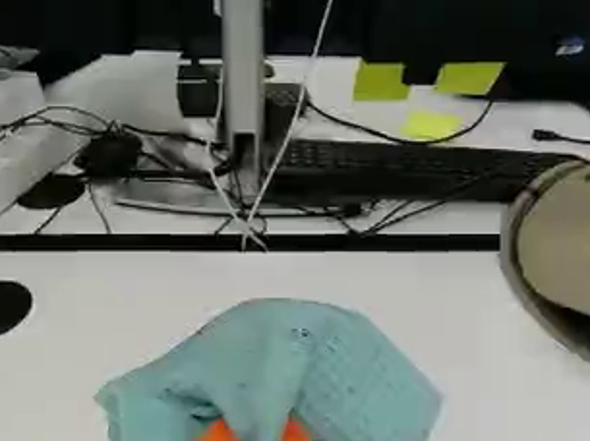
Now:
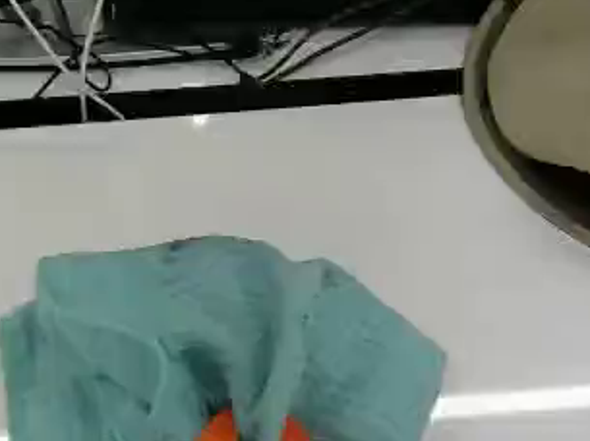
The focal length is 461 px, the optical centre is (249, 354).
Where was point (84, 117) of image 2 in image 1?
[242, 248]
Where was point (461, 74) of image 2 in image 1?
[499, 238]
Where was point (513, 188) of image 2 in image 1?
[534, 318]
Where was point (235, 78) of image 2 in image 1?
[344, 230]
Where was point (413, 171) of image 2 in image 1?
[465, 301]
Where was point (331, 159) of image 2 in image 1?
[410, 289]
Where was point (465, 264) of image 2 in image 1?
[499, 364]
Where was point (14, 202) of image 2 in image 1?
[208, 300]
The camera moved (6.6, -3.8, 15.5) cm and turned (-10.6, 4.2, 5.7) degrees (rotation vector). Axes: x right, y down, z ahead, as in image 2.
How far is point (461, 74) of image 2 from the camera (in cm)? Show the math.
Same point in image 1: (499, 238)
Lens distortion: small
Without the rotation = (499, 238) rotated by (10.6, -4.2, -5.7) degrees = (455, 124)
Parallax in y = 124 - 74 = 50 px
Pixels from centre = 124 - 354 = -230 px
Depth = (focal length * move down - pixels from centre * move ahead) / parallax = (461 * (-3.8) - (-230) * 15.5) / 50 = (-1751.8 - (-3565)) / 50 = 1813.2 / 50 = 36.3 cm
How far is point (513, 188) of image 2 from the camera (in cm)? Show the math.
Same point in image 1: (534, 318)
Lens distortion: small
Without the rotation = (534, 318) rotated by (10.6, -4.2, -5.7) degrees = (490, 207)
Parallax in x = 490 - 513 = -23 px
Pixels from centre = 490 - 249 = 241 px
Depth = (focal length * move right - pixels from centre * move ahead) / parallax = (461 * 6.6 - 241 * 15.5) / (-23) = (3042.6 - 3735.5) / (-23) = -692.9 / (-23) = 30.1 cm
